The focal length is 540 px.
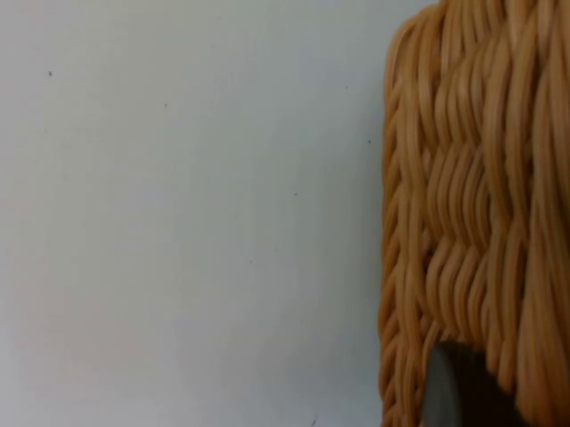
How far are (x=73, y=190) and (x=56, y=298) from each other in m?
0.04

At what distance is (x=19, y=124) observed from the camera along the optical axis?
16.7 cm

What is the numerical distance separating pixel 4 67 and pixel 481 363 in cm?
15.3

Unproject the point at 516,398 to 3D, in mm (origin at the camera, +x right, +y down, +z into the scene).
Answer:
(38, 29, 92)

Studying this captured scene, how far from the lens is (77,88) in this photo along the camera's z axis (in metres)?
0.17

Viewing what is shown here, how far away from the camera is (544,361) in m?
0.08

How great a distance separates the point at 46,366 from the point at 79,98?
0.09 m

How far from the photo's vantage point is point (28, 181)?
0.17m

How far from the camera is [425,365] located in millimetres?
127

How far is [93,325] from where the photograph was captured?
188mm

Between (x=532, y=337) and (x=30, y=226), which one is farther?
(x=30, y=226)

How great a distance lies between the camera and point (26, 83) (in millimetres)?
167

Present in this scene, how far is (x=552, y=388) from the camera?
0.276 ft

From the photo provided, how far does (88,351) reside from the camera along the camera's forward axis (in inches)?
7.40

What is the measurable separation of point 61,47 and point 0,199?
51 millimetres

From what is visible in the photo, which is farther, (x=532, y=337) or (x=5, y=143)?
(x=5, y=143)

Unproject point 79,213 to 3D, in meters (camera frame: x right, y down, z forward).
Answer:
(-0.069, -0.003, 0.181)

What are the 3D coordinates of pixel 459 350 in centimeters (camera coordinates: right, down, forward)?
(3.5, 2.6, 11.3)

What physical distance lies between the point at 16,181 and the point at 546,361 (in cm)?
15.3

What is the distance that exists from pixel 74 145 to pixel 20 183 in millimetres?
20

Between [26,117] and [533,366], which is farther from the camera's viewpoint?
[26,117]
